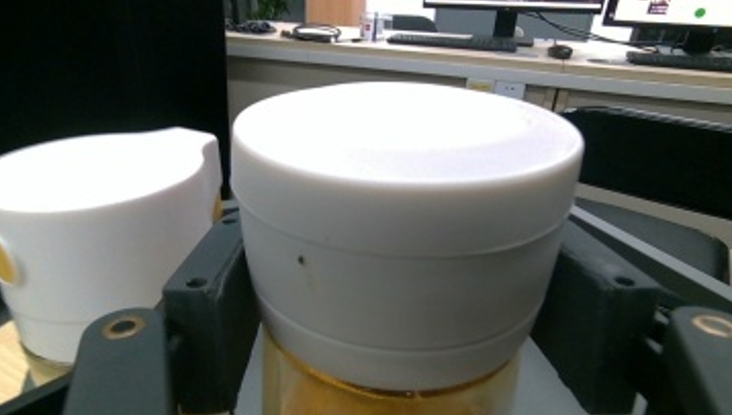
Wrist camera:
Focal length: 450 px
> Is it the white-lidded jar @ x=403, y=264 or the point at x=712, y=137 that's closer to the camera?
white-lidded jar @ x=403, y=264
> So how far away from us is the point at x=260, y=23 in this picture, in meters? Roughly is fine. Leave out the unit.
1.82
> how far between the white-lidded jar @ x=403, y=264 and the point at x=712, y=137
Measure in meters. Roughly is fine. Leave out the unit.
0.91
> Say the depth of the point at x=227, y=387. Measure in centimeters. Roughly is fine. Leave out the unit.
7
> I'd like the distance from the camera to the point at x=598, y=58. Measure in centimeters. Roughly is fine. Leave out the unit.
143
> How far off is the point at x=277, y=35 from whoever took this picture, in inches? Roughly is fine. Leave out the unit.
65
